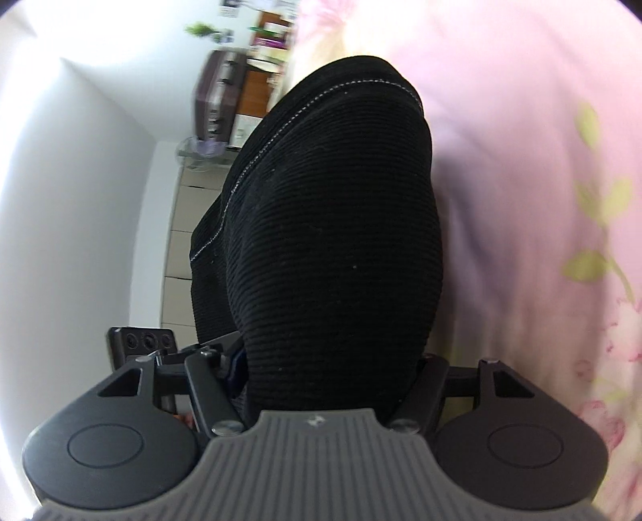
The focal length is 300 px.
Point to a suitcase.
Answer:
(219, 96)

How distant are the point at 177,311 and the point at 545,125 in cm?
312.5

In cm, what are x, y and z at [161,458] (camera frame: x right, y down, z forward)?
(-3.2, 3.8, 4.5)

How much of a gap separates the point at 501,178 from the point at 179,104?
2.54 meters

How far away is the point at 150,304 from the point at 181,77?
214.0 cm

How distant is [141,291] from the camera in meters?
2.62

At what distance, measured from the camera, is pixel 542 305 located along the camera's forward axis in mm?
93

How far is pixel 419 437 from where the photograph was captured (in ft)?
0.17

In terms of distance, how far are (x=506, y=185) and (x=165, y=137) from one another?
318.0cm

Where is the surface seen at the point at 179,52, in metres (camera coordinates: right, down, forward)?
(-0.865, -1.321, 1.309)

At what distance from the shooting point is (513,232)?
0.11 meters

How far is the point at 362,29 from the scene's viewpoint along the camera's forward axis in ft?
0.89

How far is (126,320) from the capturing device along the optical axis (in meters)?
2.46

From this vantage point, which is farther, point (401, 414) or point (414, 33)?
point (414, 33)

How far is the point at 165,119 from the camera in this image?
2.15 m

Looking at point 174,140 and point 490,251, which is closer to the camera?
point 490,251

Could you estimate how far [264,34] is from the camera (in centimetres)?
113.2

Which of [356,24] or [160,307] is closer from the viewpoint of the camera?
[356,24]
